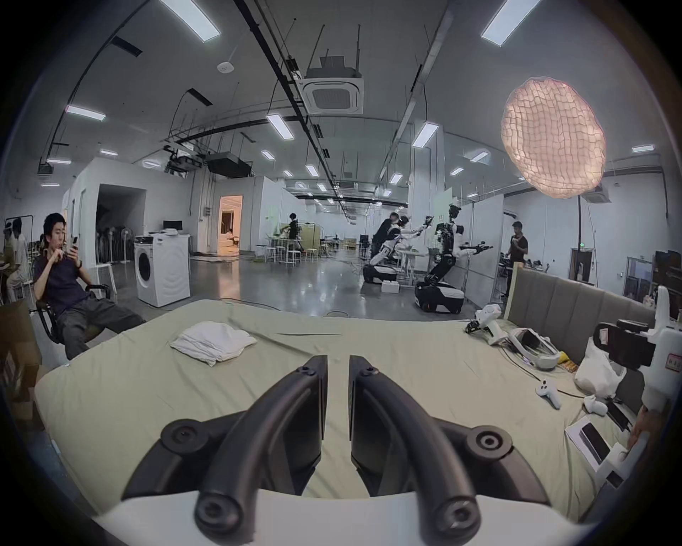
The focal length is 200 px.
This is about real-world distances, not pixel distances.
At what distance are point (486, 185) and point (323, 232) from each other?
6751mm

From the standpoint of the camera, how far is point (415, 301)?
3.058 m

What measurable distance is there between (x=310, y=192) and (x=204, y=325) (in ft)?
24.889

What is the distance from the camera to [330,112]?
9.560ft

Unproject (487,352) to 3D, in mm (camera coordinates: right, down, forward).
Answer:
(621, 335, 671)

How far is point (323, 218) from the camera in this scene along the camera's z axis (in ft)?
23.149

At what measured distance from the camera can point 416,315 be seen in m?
2.445

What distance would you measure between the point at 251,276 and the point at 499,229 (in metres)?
4.462

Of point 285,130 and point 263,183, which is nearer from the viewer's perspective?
point 285,130

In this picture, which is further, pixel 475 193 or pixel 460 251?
pixel 475 193

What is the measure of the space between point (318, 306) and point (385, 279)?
178.2 centimetres

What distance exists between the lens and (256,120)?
12.071 feet

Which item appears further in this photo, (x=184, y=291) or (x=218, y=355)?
(x=184, y=291)

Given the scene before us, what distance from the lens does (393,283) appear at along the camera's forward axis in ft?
11.608

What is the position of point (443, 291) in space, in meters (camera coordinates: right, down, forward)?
(1.369, 0.243, 2.490)

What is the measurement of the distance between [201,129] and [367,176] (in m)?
6.398

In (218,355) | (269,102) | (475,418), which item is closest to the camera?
(475,418)

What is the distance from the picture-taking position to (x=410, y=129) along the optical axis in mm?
5043

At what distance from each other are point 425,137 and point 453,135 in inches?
105.21

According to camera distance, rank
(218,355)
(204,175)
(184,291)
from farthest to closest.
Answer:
(204,175), (184,291), (218,355)

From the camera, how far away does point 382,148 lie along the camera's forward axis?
6.100 meters

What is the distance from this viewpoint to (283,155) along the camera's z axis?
6574 mm

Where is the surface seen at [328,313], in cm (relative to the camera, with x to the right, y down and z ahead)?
(-16.2, 48.2, 239.1)
